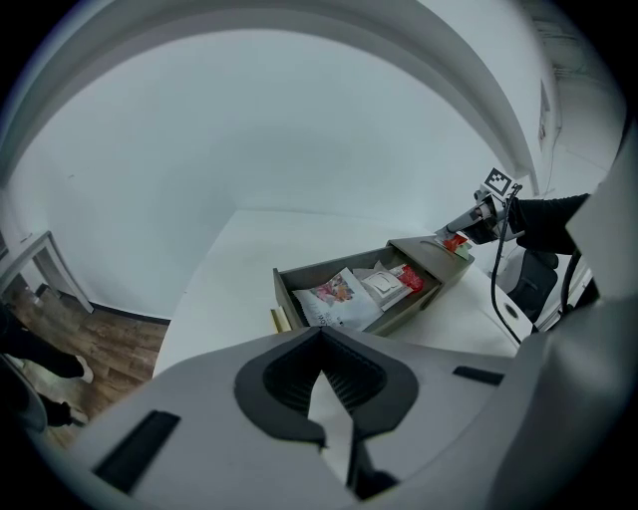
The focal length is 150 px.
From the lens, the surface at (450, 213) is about 65 centimetres away.
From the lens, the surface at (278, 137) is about 35 centimetres away.
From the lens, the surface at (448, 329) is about 19 centimetres away.
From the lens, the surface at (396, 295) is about 21 centimetres away.
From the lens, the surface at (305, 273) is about 19 centimetres away.
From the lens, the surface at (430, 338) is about 17 centimetres away.
